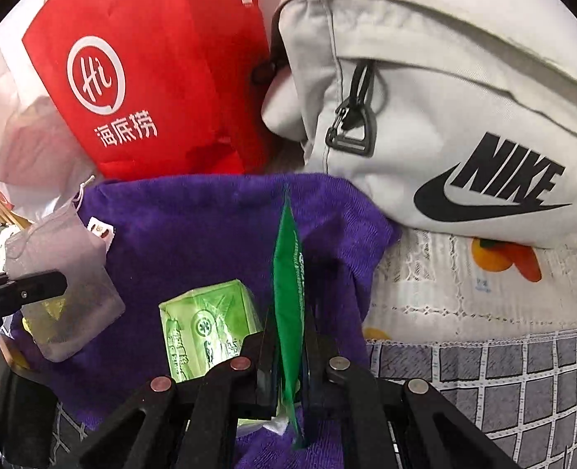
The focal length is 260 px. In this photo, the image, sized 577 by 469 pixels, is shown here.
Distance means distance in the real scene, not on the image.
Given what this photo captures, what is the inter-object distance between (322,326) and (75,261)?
0.207 m

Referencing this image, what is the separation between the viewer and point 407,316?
150 millimetres

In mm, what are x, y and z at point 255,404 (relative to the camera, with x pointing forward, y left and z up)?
(63, 10, -50)

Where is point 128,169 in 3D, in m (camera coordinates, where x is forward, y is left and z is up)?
(0.238, 0.178, 0.075)

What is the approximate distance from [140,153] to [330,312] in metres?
0.224

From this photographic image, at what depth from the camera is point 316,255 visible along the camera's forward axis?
0.154 meters

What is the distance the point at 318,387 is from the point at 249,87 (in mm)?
213

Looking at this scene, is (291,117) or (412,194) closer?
(412,194)

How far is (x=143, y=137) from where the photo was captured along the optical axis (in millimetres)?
194

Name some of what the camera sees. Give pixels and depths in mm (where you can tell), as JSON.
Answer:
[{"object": "white Nike bag", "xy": [471, 141], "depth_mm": 115}, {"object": "flat green packet", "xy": [289, 273]}, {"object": "light green tissue pack", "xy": [206, 323], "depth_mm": 119}]

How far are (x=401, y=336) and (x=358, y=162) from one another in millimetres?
116

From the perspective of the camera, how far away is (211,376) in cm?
6.9

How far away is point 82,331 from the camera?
0.156m

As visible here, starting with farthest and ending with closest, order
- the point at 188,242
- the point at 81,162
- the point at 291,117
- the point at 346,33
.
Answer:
the point at 81,162 → the point at 188,242 → the point at 291,117 → the point at 346,33

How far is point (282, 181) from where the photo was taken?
0.605 feet

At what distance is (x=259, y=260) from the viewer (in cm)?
18.5

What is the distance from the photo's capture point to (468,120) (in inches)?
4.28

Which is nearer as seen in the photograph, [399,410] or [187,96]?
[399,410]
